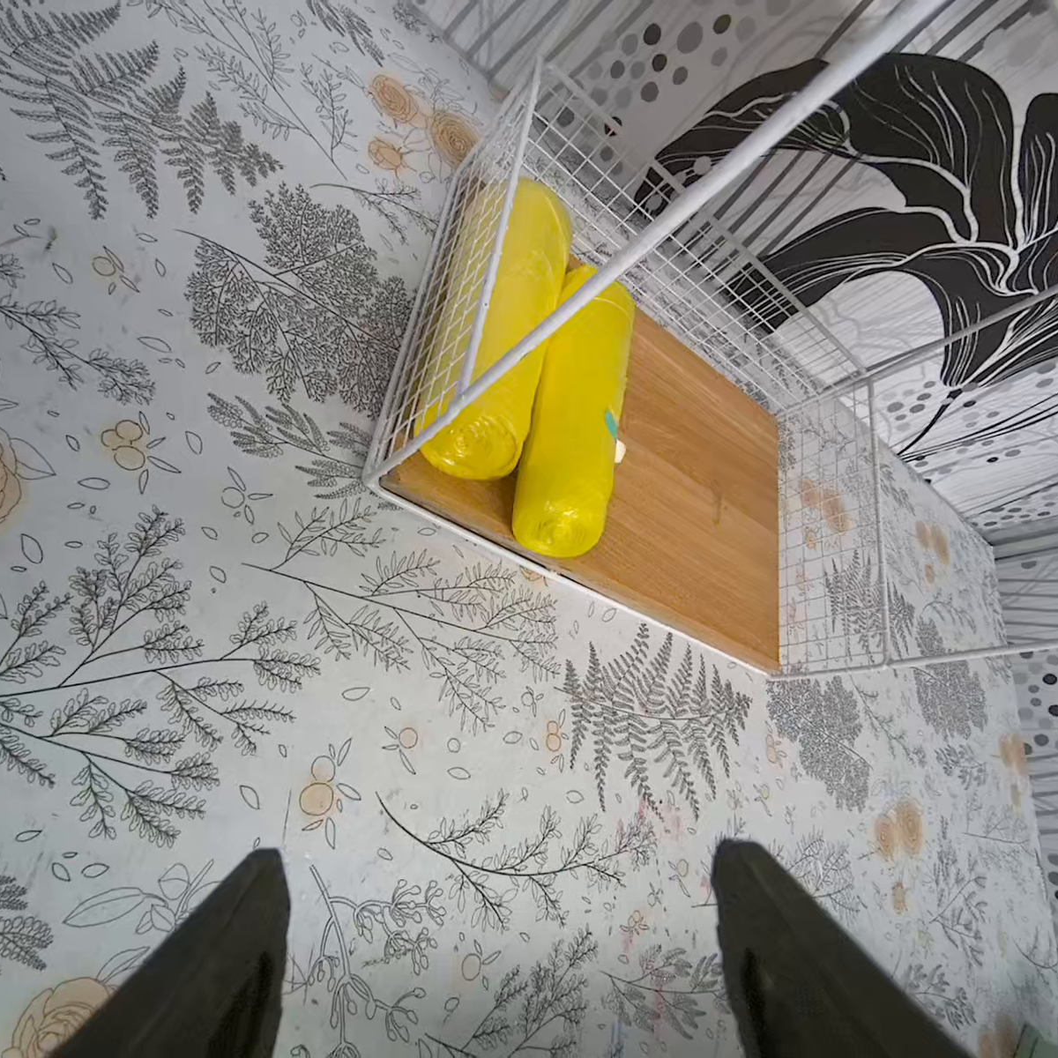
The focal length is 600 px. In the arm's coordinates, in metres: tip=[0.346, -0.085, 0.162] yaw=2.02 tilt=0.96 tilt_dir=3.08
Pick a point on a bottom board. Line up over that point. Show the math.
Bottom board: pixel (688, 553)
Spot straight below the gripper: (255, 806)
Error right in the picture ≈ 0.235 m
Error up in the picture ≈ 0.123 m
Picture right, in the arm's axes = (cos(yaw), sin(yaw)) = (cos(2.02), sin(2.02)) = (-0.434, 0.901)
Picture up, in the arm's axes = (-sin(yaw), cos(yaw)) = (-0.901, -0.434)
Move = error right · picture right + error up · picture up = 0.235 · (-0.434, 0.901) + 0.123 · (-0.901, -0.434) = (-0.213, 0.158) m
New position = tip + move = (0.346, -0.085) + (-0.213, 0.158) = (0.133, 0.073) m
Length of the move = √((-0.213)² + 0.158²) = 0.265 m
Lined up before moving (within 0.02 m)? 0.265 ≥ 0.02, so no
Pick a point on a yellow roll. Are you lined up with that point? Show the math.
Yellow roll: pixel (564, 487)
Spot straight below the gripper: (255, 806)
Error right in the picture ≈ 0.102 m
Error up in the picture ≈ 0.120 m
Picture right, in the arm's axes = (cos(yaw), sin(yaw)) = (cos(2.02), sin(2.02)) = (-0.434, 0.901)
Picture up, in the arm's axes = (-sin(yaw), cos(yaw)) = (-0.901, -0.434)
Move = error right · picture right + error up · picture up = 0.102 · (-0.434, 0.901) + 0.120 · (-0.901, -0.434) = (-0.152, 0.040) m
New position = tip + move = (0.346, -0.085) + (-0.152, 0.040) = (0.194, -0.045) m
Length of the move = √((-0.152)² + 0.040²) = 0.157 m
Lined up (within 0.02 m)? 0.157 ≥ 0.02, so no
